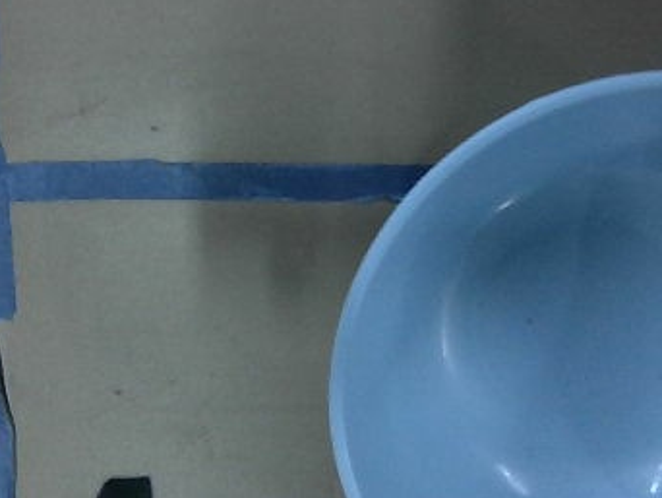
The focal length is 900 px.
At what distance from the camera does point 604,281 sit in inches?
9.00

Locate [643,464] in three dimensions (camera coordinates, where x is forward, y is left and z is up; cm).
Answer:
(23.7, -8.1, -5.6)

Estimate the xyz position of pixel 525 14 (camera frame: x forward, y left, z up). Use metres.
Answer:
(0.222, -0.048, 0.058)

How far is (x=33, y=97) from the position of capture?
0.225 m

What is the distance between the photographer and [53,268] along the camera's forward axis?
236 millimetres

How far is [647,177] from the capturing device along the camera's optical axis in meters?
0.217

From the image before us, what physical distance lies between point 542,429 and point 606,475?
0.068 ft

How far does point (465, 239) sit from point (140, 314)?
88 mm

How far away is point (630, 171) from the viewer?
216 millimetres

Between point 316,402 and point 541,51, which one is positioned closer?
point 541,51

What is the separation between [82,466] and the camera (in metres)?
0.249

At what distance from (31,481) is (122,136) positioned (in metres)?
0.100

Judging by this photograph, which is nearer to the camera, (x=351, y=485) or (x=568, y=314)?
(x=351, y=485)

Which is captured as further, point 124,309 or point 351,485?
point 124,309

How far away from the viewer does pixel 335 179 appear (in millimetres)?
231

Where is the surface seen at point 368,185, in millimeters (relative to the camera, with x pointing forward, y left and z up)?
(232, -10, 17)

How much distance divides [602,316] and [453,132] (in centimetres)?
6.1

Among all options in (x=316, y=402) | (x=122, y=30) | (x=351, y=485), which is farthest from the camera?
(x=316, y=402)

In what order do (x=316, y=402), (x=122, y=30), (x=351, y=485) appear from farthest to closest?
(x=316, y=402), (x=122, y=30), (x=351, y=485)

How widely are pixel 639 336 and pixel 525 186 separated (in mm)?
50

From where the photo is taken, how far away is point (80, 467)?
249 millimetres

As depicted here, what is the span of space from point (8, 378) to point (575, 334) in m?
0.151

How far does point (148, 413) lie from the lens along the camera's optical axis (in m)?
0.246
